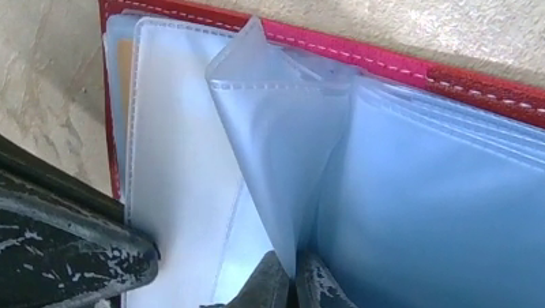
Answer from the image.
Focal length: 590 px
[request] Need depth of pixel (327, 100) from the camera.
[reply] I'd say 0.118 m.
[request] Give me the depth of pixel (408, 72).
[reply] It's about 0.115 m away.
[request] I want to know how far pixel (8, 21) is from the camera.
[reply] Depth: 0.214 m.
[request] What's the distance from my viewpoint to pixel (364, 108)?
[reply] I'd say 0.119 m.
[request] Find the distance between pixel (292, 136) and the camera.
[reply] Estimated at 0.116 m.
